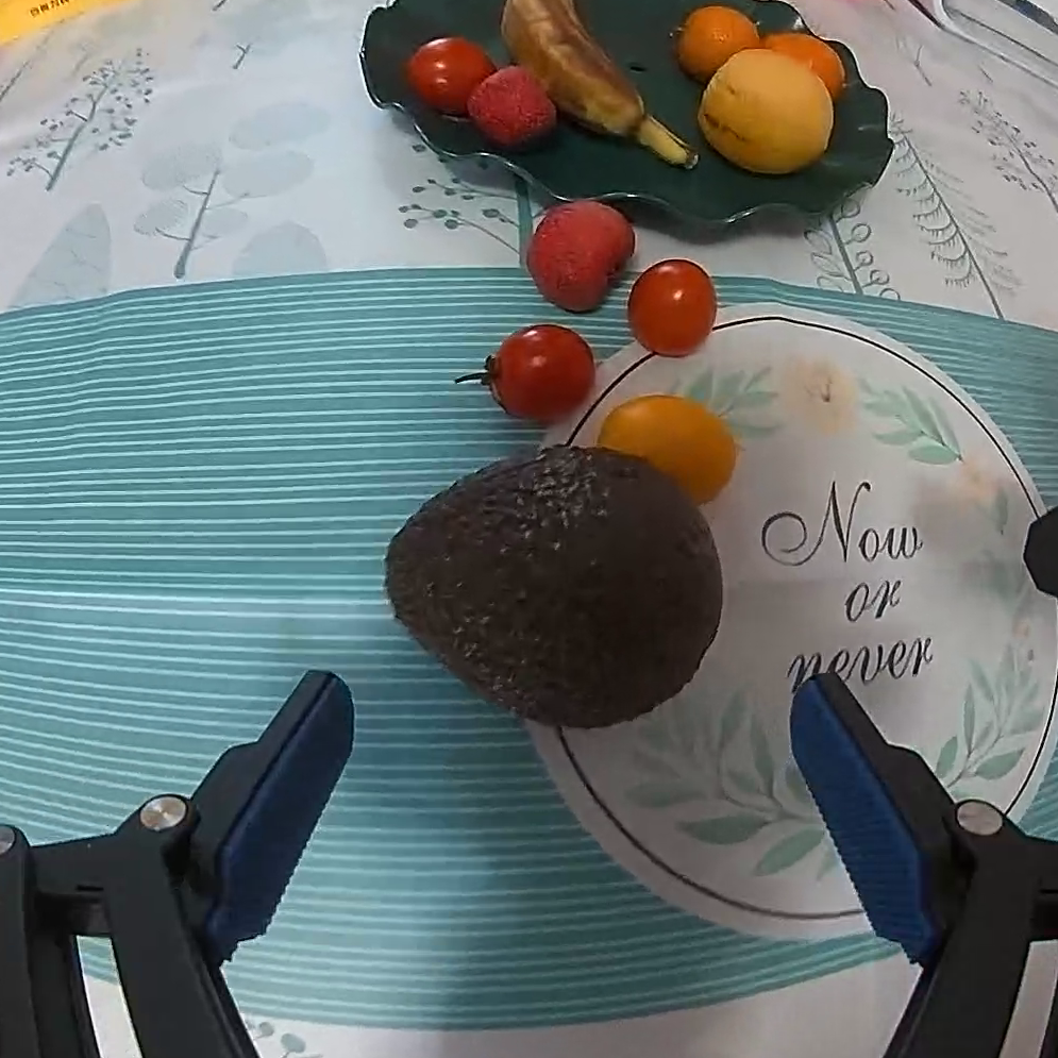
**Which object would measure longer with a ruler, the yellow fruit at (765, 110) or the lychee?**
the yellow fruit

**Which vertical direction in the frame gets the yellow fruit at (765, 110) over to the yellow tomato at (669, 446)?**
down

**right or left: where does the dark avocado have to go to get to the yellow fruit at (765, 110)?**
right

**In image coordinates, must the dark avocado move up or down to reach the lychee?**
up

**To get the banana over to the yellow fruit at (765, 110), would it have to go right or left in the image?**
right

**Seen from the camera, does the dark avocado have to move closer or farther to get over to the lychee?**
farther

